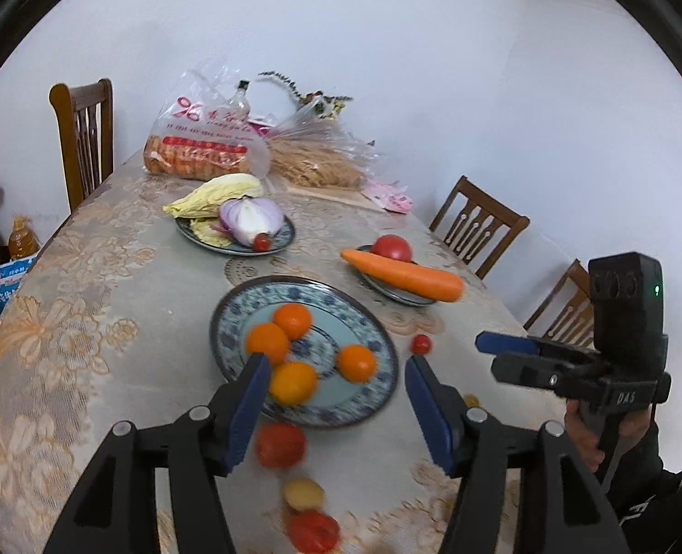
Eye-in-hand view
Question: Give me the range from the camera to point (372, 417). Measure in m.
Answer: Close to 0.197 m.

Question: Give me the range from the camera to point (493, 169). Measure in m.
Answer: Close to 1.316 m.

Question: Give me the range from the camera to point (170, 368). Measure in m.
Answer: Close to 0.181 m.

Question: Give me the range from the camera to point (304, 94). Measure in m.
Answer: Close to 0.967 m.

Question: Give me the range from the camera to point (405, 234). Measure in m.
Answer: Close to 0.656 m.

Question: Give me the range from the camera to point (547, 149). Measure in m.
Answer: Close to 1.020 m.

